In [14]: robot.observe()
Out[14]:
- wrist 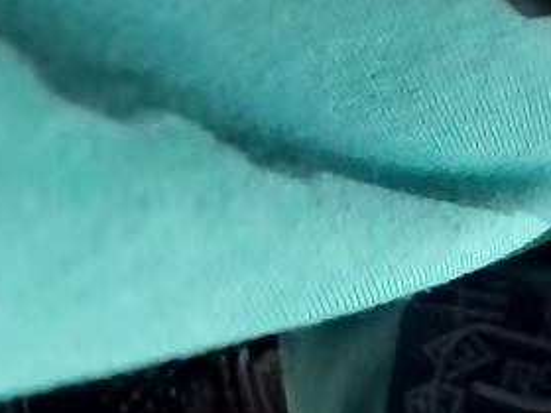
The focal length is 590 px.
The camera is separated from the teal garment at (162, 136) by 6.6 cm.
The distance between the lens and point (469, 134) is 6.3 cm.
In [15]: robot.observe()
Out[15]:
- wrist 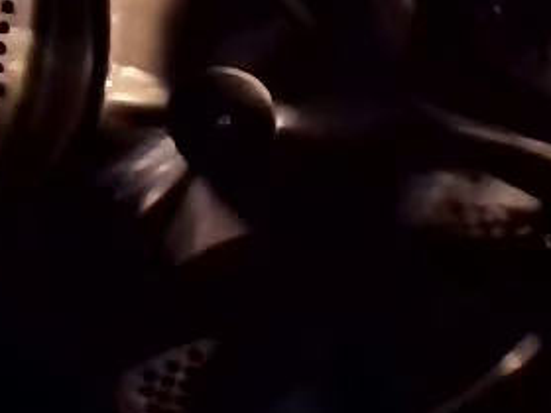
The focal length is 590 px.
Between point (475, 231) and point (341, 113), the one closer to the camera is point (475, 231).
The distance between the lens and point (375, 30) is 13.0 cm.
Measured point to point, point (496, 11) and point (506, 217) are 4.4 cm apart.
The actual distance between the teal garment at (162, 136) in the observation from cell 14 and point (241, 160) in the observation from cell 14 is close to 0.8 cm.
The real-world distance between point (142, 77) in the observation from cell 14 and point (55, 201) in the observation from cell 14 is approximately 1.5 cm.
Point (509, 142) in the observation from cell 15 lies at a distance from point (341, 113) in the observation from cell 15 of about 4.6 cm.
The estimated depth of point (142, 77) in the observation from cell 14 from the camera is 6.6 cm.
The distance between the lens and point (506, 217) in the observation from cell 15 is 12.3 cm.
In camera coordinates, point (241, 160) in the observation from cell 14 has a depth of 6.5 cm.
